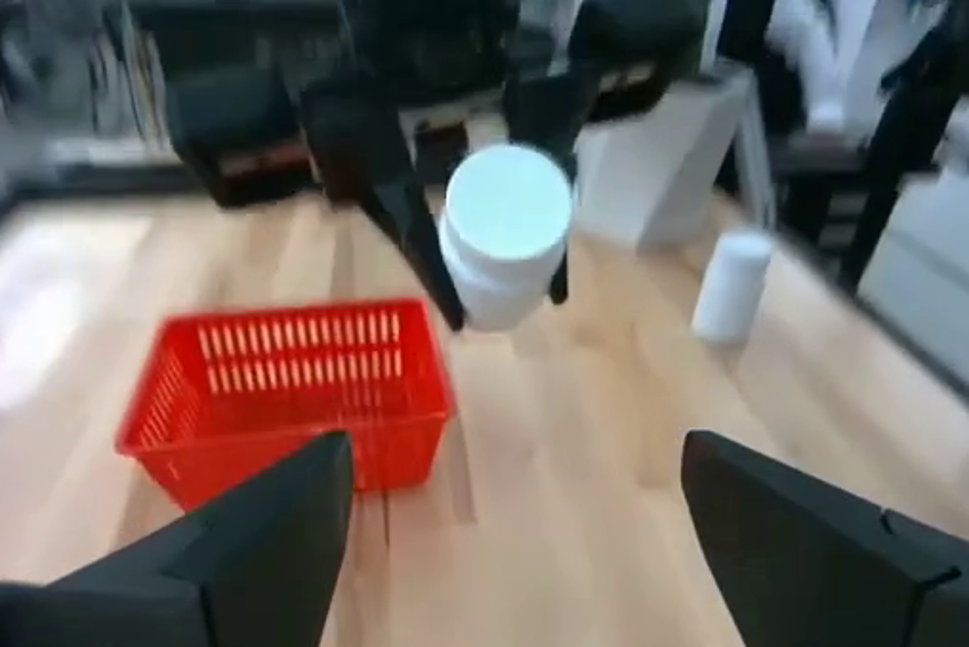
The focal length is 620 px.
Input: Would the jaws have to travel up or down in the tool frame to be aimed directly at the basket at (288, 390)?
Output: down
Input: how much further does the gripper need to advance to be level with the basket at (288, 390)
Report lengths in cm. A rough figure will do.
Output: 25
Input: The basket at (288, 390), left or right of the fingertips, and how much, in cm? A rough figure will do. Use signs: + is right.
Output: -12
